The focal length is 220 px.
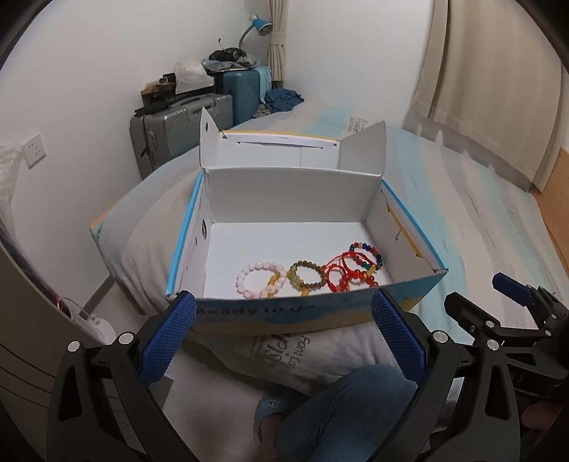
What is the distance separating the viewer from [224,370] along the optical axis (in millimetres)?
670

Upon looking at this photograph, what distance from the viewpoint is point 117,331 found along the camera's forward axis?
68.9cm

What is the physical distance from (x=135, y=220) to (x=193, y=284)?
0.898ft

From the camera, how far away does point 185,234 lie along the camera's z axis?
0.771ft

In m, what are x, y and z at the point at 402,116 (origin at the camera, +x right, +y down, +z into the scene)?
(0.745, -0.731, 1.070)

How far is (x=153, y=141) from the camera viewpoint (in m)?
0.67

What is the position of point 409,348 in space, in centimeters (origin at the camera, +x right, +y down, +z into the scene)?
(4.9, 4.5, 6.6)

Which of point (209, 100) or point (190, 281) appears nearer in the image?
point (190, 281)

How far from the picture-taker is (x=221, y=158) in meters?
0.54

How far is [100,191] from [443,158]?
5.491 feet

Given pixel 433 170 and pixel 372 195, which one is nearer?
pixel 372 195

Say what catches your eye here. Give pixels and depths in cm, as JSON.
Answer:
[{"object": "open cardboard box", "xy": [306, 313], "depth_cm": 22.9}]

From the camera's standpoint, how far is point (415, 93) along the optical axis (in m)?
0.91

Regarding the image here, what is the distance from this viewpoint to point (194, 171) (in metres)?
0.54

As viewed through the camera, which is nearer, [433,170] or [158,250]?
[158,250]

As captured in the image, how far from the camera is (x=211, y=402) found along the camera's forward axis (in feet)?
1.89

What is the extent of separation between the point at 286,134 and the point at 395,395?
24.28 inches

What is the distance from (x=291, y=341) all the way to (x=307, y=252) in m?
0.16
